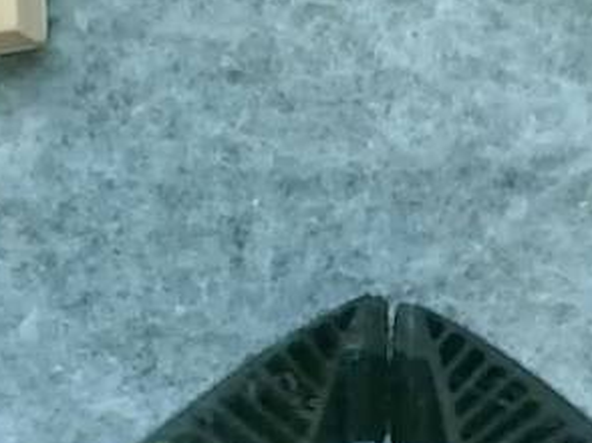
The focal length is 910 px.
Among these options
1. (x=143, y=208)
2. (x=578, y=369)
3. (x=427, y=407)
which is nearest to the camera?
(x=427, y=407)

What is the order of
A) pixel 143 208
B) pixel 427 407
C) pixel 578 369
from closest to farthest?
pixel 427 407 < pixel 578 369 < pixel 143 208

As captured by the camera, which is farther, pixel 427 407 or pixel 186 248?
pixel 186 248

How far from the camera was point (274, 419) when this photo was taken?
0.340 ft

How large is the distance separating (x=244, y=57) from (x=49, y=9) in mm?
35

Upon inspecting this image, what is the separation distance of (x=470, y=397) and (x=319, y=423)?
0.70 inches

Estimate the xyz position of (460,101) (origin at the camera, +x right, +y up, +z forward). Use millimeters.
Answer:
(26, 19, 140)

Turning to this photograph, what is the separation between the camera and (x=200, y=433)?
10.1cm

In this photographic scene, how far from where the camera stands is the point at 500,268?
13.7 cm

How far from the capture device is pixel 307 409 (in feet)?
0.348

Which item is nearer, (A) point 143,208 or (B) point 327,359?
(B) point 327,359

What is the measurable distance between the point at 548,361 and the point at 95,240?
75 millimetres

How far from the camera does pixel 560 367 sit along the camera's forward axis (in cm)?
13.4

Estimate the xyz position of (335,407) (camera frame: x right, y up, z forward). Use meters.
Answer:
(0.005, -0.022, 0.109)

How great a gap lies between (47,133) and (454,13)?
70 millimetres

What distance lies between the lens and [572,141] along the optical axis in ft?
0.444

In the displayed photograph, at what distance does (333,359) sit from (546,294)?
0.128 ft

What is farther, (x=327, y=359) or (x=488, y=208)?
(x=488, y=208)

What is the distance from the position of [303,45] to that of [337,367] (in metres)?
0.059

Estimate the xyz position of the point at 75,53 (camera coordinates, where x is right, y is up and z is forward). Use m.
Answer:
(-0.036, 0.028, 0.158)

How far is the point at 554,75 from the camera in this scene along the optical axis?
137 millimetres

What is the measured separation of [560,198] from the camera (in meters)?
0.135

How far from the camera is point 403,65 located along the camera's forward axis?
0.143 metres
